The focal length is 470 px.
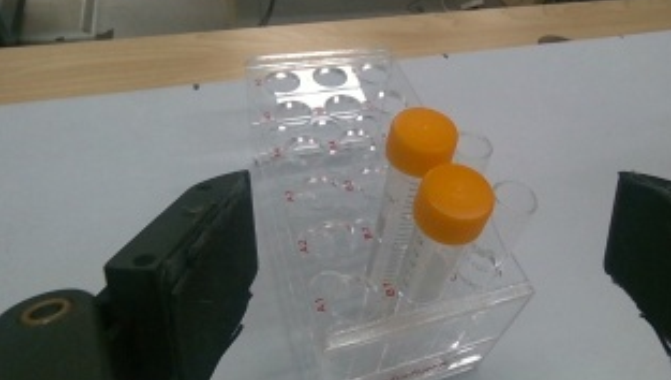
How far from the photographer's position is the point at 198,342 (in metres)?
0.074

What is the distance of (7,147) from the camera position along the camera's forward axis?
0.953 feet

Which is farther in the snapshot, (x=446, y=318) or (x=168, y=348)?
(x=446, y=318)

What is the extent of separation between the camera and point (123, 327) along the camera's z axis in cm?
6.8

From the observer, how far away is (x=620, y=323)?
0.229 meters

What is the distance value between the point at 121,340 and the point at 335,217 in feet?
0.383

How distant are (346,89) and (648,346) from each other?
0.202 metres

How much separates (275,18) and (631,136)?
1572 millimetres

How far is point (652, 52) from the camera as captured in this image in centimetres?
41.7

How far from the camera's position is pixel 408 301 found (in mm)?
156

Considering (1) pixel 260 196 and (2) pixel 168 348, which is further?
(1) pixel 260 196

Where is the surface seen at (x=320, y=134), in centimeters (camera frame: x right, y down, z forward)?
(-0.6, -2.5, 20.9)

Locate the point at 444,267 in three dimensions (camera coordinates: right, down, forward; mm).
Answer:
(33, 24, 139)

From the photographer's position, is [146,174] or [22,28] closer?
[146,174]

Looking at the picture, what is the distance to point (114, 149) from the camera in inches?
11.56

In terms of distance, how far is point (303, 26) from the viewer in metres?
0.438

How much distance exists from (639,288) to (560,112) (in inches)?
11.51

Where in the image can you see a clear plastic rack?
(359,363)
